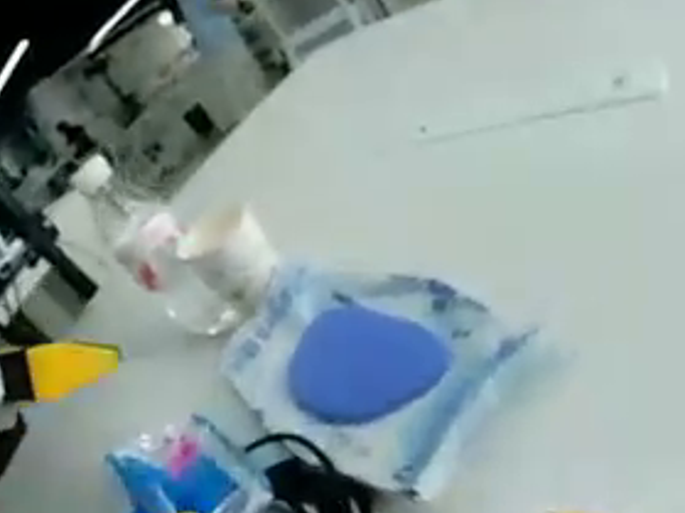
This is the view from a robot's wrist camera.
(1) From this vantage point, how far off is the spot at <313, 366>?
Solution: 30.5cm.
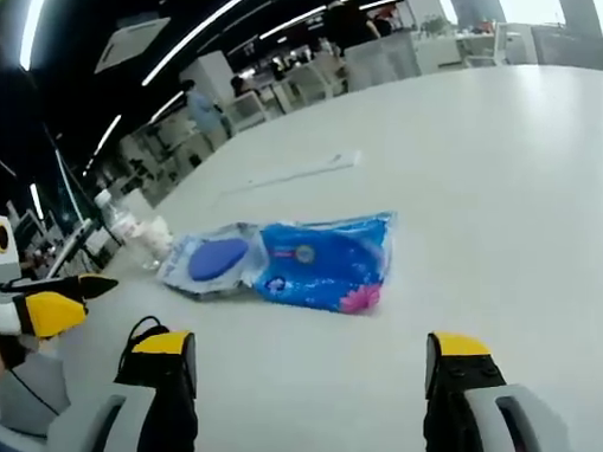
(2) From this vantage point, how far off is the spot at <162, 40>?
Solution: 285.7cm.
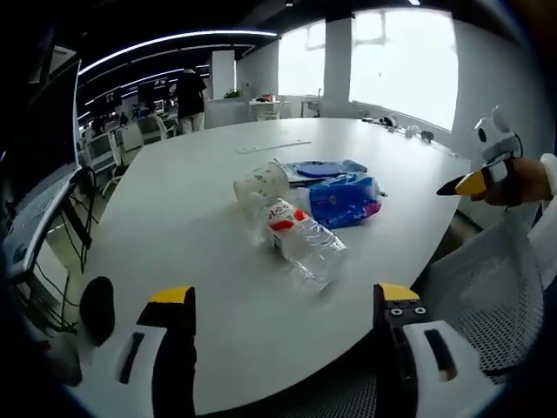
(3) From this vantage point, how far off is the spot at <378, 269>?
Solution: 21.9cm.
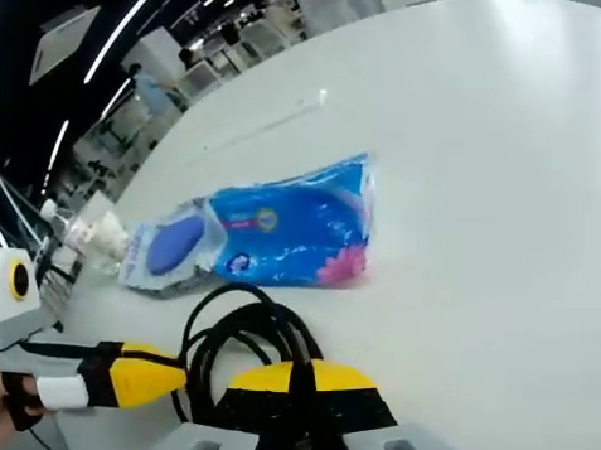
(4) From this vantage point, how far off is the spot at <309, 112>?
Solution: 33.1cm.
